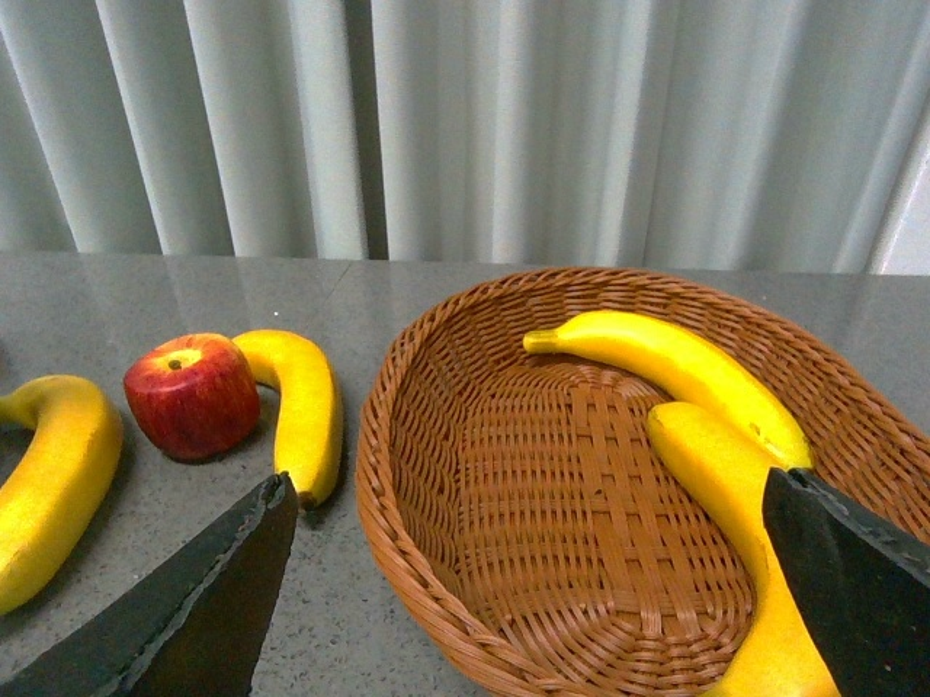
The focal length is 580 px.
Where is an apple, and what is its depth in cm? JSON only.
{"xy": [192, 391], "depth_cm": 31.6}
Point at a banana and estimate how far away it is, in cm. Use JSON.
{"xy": [53, 492], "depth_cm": 27.1}
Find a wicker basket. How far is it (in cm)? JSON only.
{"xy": [531, 530], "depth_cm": 28.4}
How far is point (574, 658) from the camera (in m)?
0.227
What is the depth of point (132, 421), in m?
0.371
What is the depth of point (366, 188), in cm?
61.2
